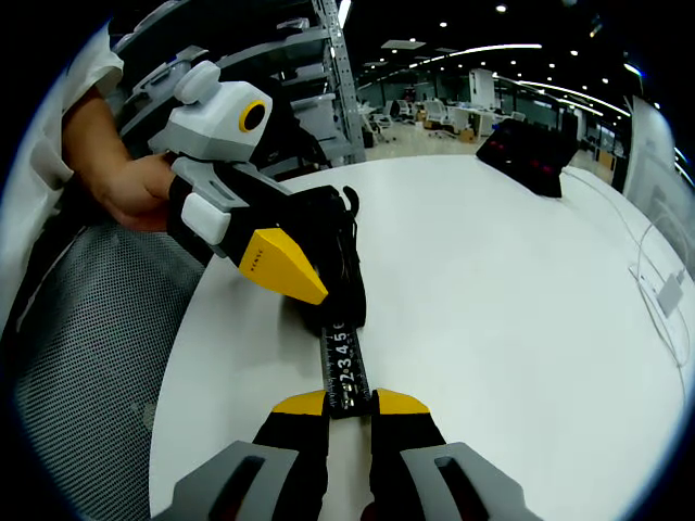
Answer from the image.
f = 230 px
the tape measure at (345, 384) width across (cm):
2.3
